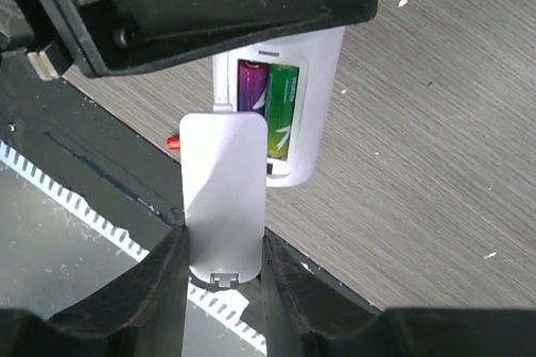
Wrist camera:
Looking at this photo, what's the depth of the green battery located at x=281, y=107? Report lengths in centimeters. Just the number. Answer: 15.0
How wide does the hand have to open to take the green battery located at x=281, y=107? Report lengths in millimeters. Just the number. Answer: 10
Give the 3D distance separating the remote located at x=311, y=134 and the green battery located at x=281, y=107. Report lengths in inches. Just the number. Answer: 0.7
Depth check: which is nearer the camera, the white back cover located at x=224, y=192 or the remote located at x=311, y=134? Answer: white back cover
